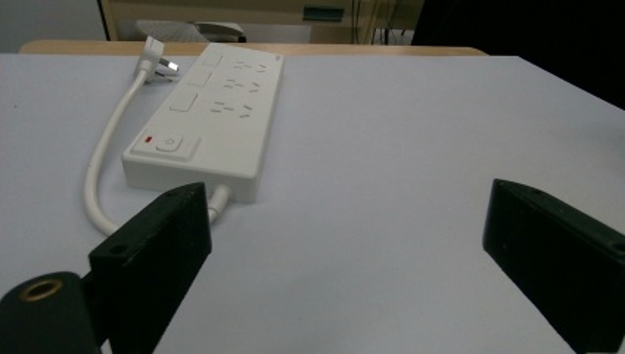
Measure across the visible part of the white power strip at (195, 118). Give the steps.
Actual span ≈ 8.6 cm
Endpoints: (155, 111), (267, 132)
Span in the image = √((267 − 155)² + (132 − 111)²) = 114 px
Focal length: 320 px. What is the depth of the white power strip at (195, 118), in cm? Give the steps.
Distance = focal length × actual span / span in the image = 320 × 8.6 / 114 = 24.1 cm
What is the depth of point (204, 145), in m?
0.22
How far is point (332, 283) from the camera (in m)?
0.19
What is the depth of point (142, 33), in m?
1.65
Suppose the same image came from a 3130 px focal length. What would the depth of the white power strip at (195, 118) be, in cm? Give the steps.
Distance = focal length × actual span / span in the image = 3130 × 8.6 / 114 = 236.1 cm
